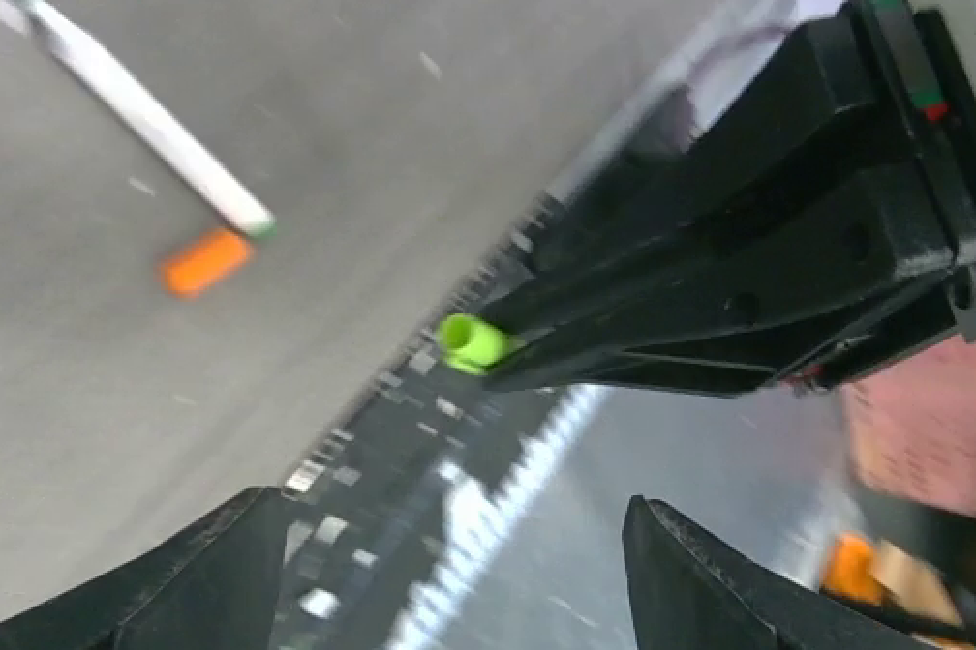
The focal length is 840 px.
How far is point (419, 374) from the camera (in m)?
0.404
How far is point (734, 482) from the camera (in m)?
0.705
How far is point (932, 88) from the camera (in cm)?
16.6
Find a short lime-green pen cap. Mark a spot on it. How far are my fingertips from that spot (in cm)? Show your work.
Where the fingertips would meet: pixel (448, 512), depth ≈ 14.9 cm
Short lime-green pen cap: pixel (477, 347), depth ≈ 22.8 cm
Ahead = object depth - fingertip depth = 22.8 - 14.9 = 7.9 cm
Right of the fingertips ≈ 0.7 cm
Down from the fingertips ≈ -3.5 cm
Straight-line distance = √(ahead² + right² + down²) = √(7.9² + 0.7² + (-3.5)²) = 8.7 cm
